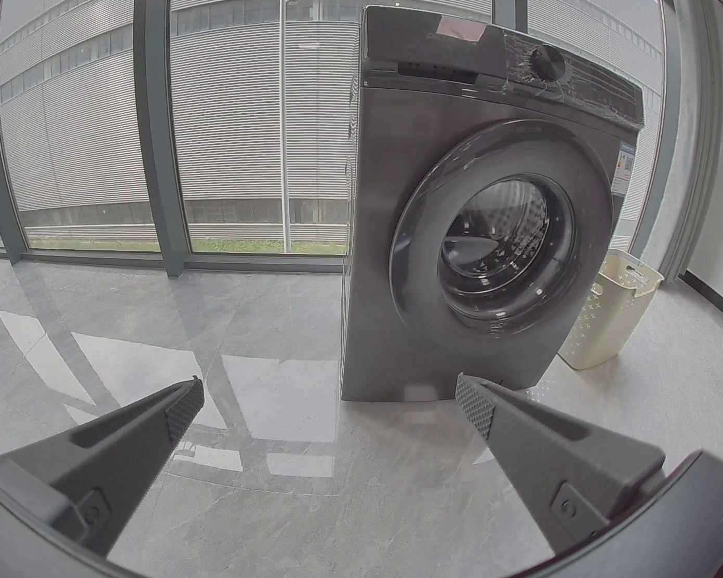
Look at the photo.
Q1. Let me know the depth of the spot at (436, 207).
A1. Roughly 41.8 cm.

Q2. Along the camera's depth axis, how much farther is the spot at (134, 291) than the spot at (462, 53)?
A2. Depth difference is 69.1 cm.

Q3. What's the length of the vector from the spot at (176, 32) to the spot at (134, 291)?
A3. About 117.2 cm.

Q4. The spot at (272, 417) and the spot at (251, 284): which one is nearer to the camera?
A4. That's the spot at (272, 417).

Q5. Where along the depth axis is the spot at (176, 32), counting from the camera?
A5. Its depth is about 63.0 cm.

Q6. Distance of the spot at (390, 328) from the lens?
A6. Approximately 55.4 cm.

